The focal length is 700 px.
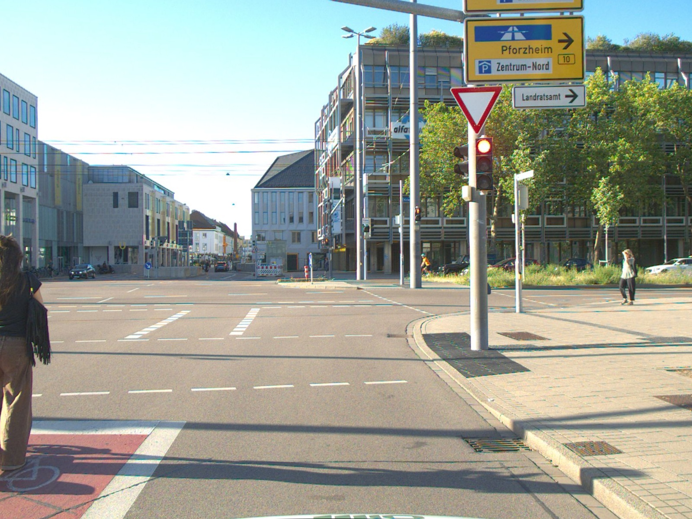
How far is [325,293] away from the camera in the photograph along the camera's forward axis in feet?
86.9

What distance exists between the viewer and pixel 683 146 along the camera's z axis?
6451cm

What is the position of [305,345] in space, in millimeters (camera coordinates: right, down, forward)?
(-684, 1390, 11823)

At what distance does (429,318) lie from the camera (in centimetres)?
1692

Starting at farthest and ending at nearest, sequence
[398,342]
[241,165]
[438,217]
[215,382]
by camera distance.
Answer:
[438,217]
[241,165]
[398,342]
[215,382]

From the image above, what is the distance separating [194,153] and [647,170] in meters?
40.5

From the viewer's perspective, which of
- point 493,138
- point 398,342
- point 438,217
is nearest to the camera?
point 398,342

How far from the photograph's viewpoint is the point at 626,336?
497 inches

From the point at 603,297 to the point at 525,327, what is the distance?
11.6 meters

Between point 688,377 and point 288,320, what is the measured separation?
9727 millimetres

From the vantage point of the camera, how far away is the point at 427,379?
28.9 feet

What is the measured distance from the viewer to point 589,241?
74.4 meters

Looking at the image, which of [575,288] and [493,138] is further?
[493,138]

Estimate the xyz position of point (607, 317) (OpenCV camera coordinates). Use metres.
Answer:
(6.08, 1.28, 16.34)

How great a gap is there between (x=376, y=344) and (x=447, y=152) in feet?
154

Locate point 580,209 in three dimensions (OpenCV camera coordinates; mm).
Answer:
(23737, -4851, 71341)

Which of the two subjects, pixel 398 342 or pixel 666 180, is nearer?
pixel 398 342

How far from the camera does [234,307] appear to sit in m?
20.4

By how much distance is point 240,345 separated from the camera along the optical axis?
11.8 m

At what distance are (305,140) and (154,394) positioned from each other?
2745 centimetres

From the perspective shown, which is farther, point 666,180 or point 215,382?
point 666,180

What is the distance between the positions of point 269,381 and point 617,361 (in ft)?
15.4

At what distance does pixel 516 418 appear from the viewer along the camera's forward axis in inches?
260
